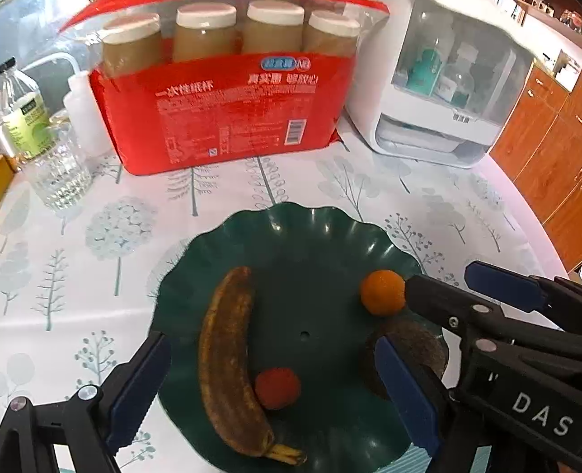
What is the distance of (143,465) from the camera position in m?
0.130

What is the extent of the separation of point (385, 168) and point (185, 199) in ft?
0.863

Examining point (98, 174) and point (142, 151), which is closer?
point (142, 151)

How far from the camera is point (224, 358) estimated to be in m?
0.163

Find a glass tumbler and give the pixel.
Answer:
(61, 172)

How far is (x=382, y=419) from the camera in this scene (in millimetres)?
169

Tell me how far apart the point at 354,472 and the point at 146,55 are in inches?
14.36

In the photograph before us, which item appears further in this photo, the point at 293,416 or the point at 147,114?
the point at 147,114

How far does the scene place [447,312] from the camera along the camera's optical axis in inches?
3.88

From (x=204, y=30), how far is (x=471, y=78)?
34.5 centimetres

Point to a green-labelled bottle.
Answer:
(23, 113)

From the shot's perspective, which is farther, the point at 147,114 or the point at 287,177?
the point at 287,177

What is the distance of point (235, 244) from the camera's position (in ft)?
0.775

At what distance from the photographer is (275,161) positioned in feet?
1.119

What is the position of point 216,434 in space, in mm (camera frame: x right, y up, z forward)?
(-46, -127, 140)

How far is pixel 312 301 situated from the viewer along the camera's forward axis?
0.226 meters

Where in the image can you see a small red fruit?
[276, 387]

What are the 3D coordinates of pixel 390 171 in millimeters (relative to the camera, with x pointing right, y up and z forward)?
(138, 91, 362)

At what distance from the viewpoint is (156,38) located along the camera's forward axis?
176 millimetres

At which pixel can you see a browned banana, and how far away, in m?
(226, 361), 0.162 m

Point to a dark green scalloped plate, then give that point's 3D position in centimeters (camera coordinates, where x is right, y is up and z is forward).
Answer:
[316, 235], at (2.4, 0.1, 25.8)

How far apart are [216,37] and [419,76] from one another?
1.040ft
